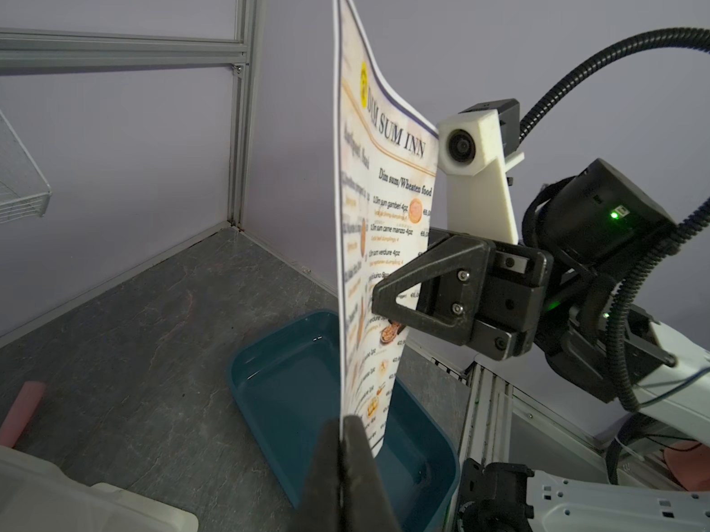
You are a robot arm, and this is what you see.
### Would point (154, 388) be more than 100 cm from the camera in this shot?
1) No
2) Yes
1

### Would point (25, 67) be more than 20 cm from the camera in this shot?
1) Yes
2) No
1

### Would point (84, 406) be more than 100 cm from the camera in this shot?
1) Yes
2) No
2

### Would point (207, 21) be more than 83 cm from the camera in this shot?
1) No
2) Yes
1

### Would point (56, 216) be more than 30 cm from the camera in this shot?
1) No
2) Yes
2

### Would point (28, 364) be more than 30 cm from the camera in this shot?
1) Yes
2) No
1

